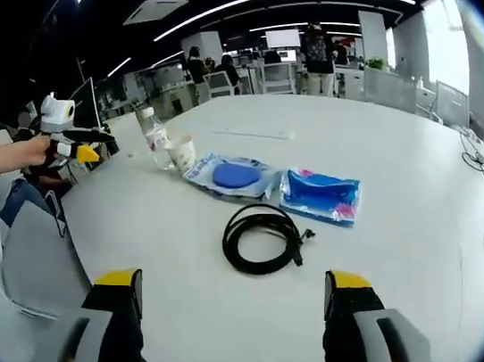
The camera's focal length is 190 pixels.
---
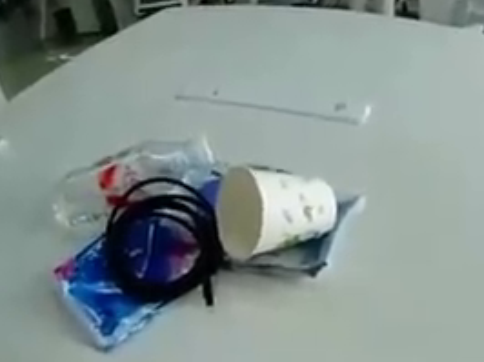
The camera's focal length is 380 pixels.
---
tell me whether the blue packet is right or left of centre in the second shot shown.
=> left
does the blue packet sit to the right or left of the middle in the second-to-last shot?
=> right
